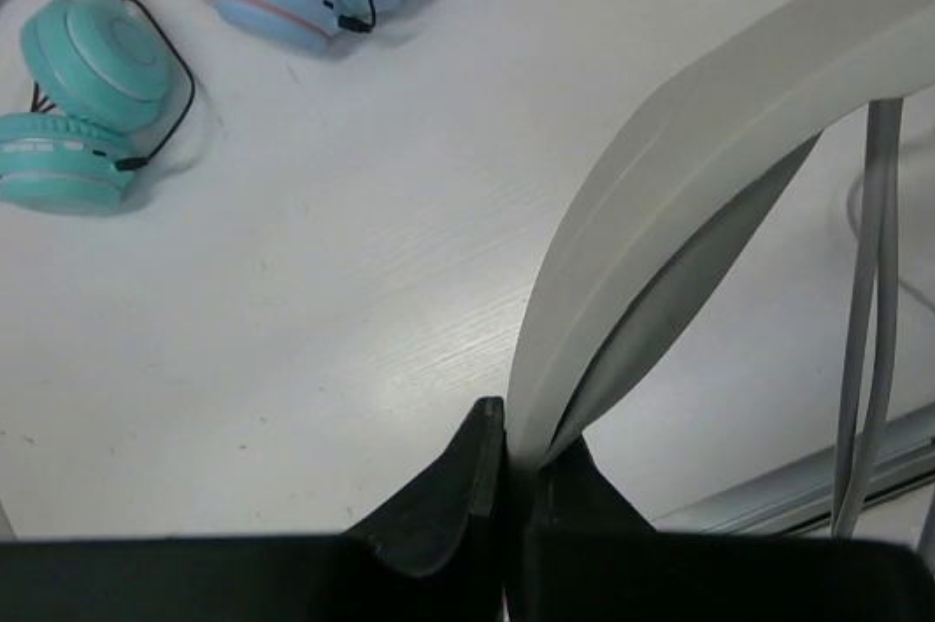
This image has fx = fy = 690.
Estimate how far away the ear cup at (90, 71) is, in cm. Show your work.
Actual span ~ 7.5 cm
Opposite edges: (57, 105), (138, 24)
Apparent span = sqrt((138 - 57)**2 + (105 - 24)**2) = 115 px
Depth = focal length * actual span / apparent span = 690 * 7.5 / 115 = 45.0 cm
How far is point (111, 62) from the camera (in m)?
0.43
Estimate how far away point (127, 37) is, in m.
0.45
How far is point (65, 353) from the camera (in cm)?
51.9
